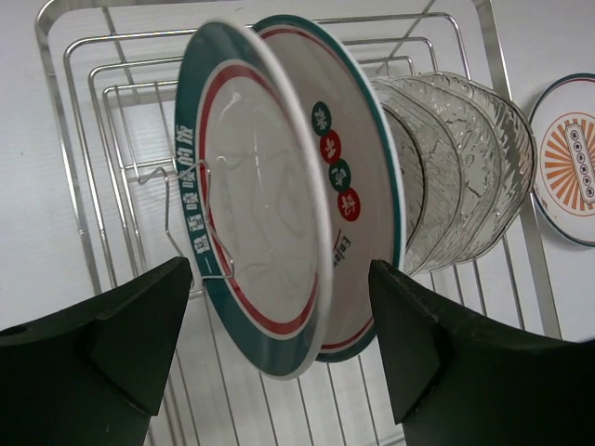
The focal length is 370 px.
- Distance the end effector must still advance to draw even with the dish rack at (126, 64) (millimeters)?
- 191mm.
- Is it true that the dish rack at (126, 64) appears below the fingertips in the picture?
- No.
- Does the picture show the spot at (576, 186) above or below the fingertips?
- Above.
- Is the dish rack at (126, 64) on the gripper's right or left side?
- Left.
